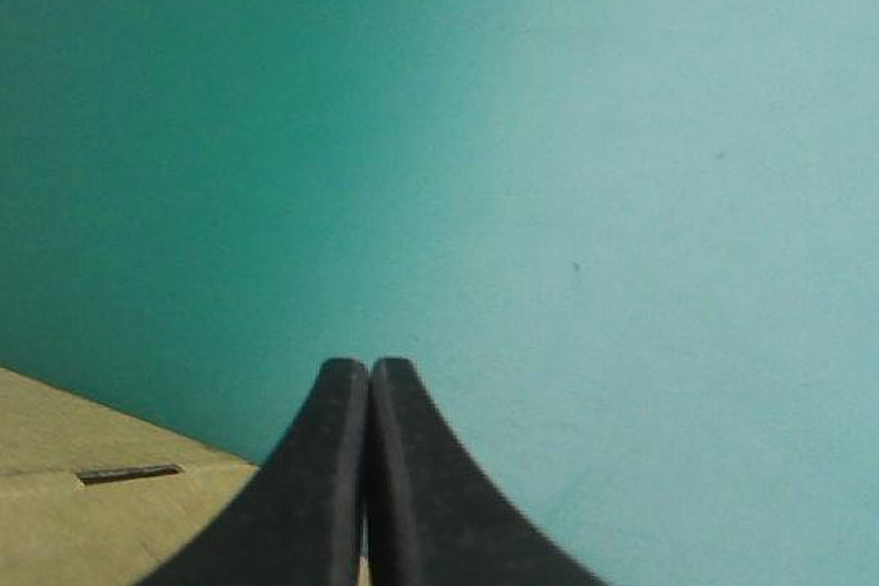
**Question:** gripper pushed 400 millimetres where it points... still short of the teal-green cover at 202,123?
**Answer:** no

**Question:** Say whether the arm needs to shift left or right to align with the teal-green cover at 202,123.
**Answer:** left

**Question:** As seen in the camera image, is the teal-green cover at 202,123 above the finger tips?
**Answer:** yes

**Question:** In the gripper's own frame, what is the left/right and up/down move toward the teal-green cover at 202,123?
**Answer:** 85 millimetres left and 38 millimetres down

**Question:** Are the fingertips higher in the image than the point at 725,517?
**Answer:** yes

